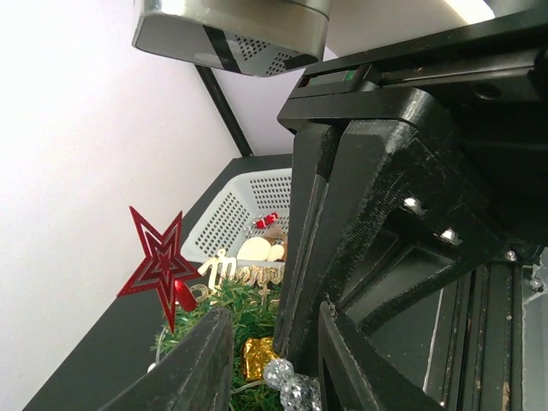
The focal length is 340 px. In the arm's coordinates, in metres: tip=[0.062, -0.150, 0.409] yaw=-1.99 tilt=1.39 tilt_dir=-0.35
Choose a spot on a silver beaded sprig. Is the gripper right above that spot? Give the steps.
Silver beaded sprig: pixel (300, 390)
Going straight down, the gripper lands at: (290, 342)
Gap right in the picture ≈ 0.000 m
Gap up in the picture ≈ -0.011 m
Picture right, in the arm's axes = (cos(yaw), sin(yaw)) = (cos(-1.99), sin(-1.99)) = (-0.407, -0.913)
Picture up, in the arm's axes = (-sin(yaw), cos(yaw)) = (0.913, -0.407)
Move = gap right * picture right + gap up * picture up = 0.000 * (-0.407, -0.913) + (-0.011) * (0.913, -0.407) = (-0.010, 0.004) m
New position = tip + move = (0.062, -0.150) + (-0.010, 0.004) = (0.052, -0.146) m
Distance to move = sqrt((-0.010)^2 + 0.004^2) = 0.011 m
Lined up (within 0.02 m)? 0.011 < 0.02, so yes
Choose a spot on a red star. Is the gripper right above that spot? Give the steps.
Red star: pixel (163, 271)
Going straight down, the gripper lands at: (290, 342)
Gap right in the picture ≈ -0.112 m
Gap up in the picture ≈ 0.107 m
Picture right, in the arm's axes = (cos(yaw), sin(yaw)) = (cos(-1.99), sin(-1.99)) = (-0.407, -0.913)
Picture up, in the arm's axes = (-sin(yaw), cos(yaw)) = (0.913, -0.407)
Move = gap right * picture right + gap up * picture up = -0.112 * (-0.407, -0.913) + 0.107 * (0.913, -0.407) = (0.143, 0.059) m
New position = tip + move = (0.062, -0.150) + (0.143, 0.059) = (0.205, -0.091) m
Distance to move = sqrt(0.143^2 + 0.059^2) = 0.155 m
Lined up (within 0.02 m)? 0.155 >= 0.02, so no
